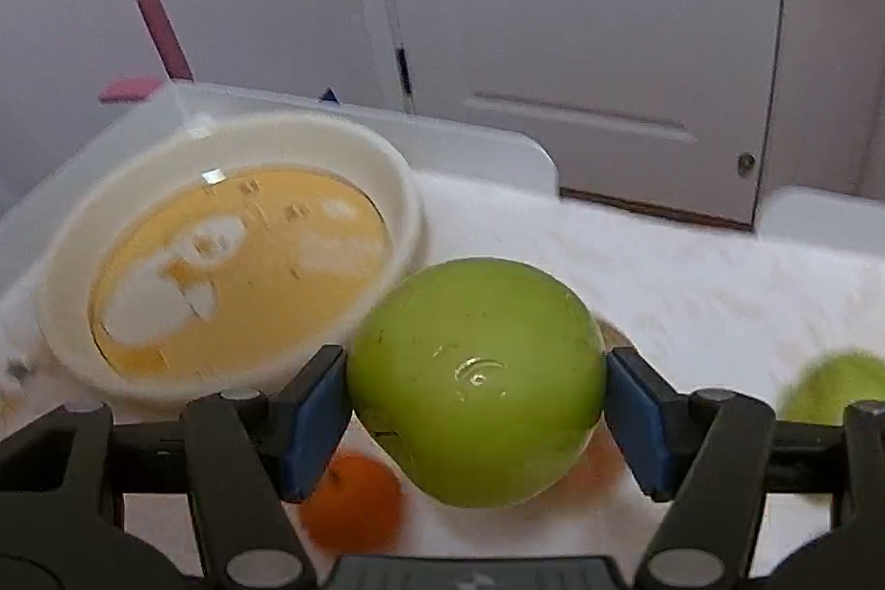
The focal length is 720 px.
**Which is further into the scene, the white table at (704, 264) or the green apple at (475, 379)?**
white table

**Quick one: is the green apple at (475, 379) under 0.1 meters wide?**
yes

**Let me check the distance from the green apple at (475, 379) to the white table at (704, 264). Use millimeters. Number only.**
232

